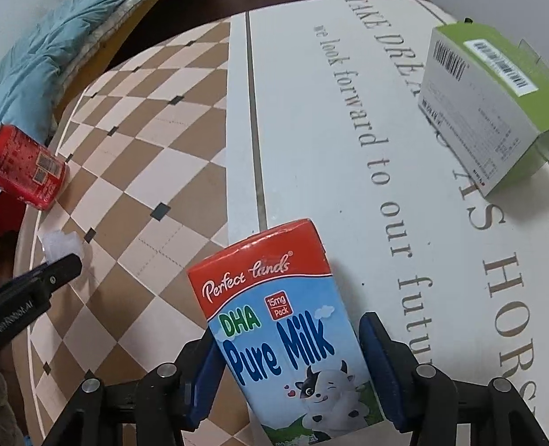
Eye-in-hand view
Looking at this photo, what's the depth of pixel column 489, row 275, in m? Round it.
Roughly 0.12 m from the viewpoint.

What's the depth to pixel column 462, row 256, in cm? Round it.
Its depth is about 13 cm.

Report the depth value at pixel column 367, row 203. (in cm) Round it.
Close to 15 cm.

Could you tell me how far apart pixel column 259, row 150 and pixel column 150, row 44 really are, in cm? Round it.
It comes to 170 cm.

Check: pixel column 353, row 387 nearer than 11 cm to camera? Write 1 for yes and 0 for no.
1

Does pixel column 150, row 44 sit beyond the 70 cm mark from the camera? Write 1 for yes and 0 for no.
1

